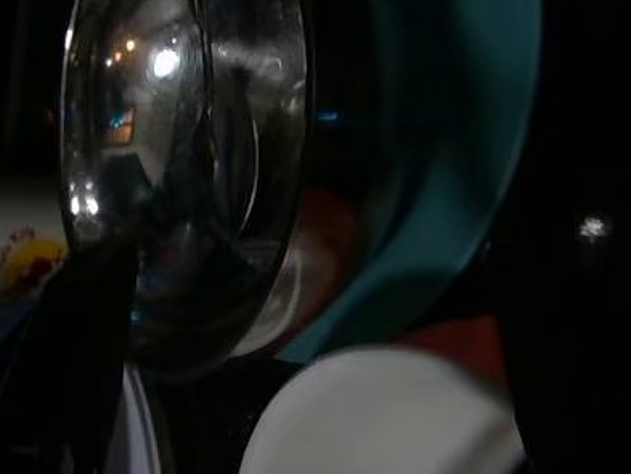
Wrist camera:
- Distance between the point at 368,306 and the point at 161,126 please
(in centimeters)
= 9.1
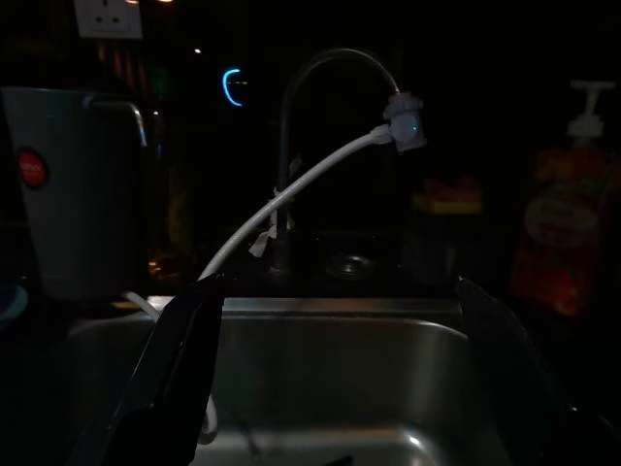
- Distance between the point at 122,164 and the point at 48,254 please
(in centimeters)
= 13.1
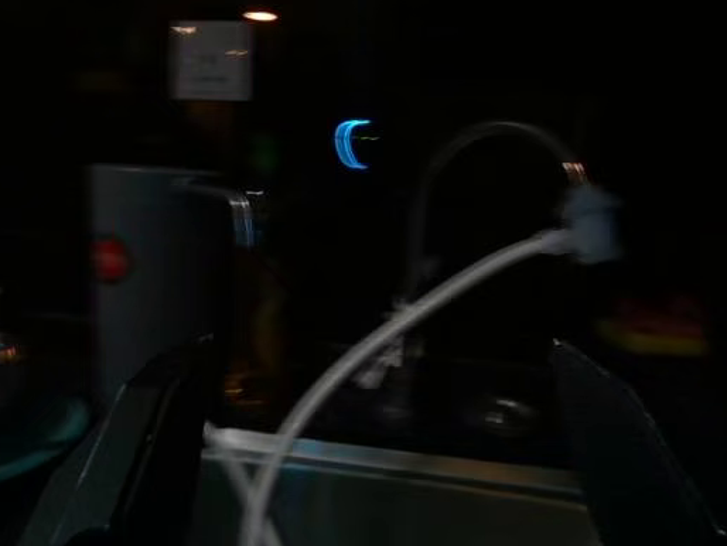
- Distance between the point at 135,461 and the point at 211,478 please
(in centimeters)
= 48.9
